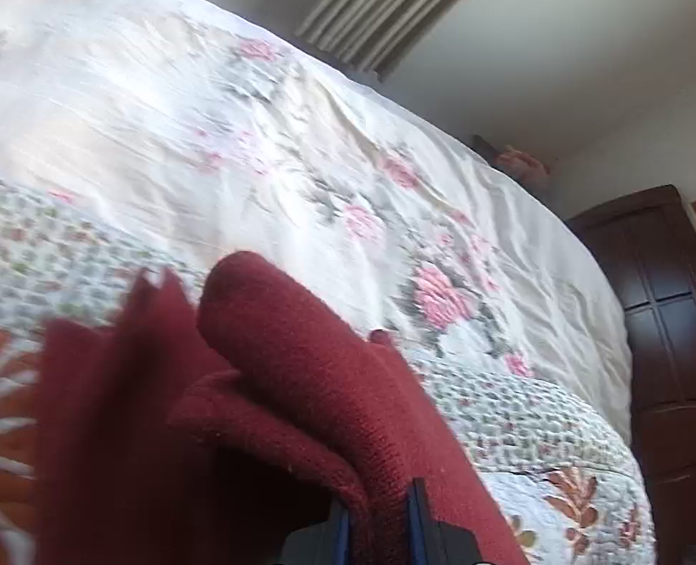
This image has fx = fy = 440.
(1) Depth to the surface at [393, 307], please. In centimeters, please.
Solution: 70.4 centimeters
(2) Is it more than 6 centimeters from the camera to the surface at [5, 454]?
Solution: Yes
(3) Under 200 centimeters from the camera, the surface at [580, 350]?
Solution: Yes
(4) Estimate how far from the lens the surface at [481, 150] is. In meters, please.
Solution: 1.786 meters
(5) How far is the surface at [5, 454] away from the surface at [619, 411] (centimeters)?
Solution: 116.6 centimeters
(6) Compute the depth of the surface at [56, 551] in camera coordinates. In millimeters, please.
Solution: 135 millimeters
